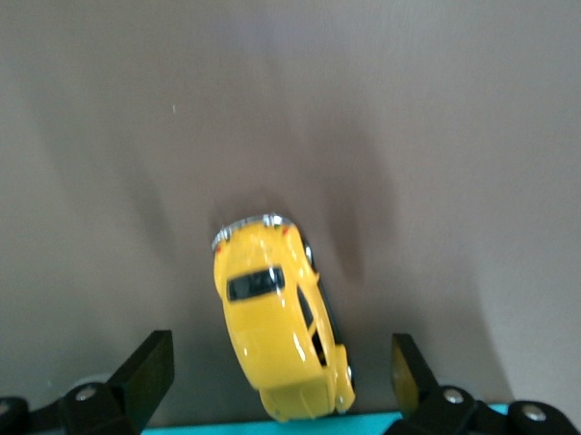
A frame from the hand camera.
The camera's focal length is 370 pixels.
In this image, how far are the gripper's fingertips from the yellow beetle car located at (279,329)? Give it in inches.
0.6 in
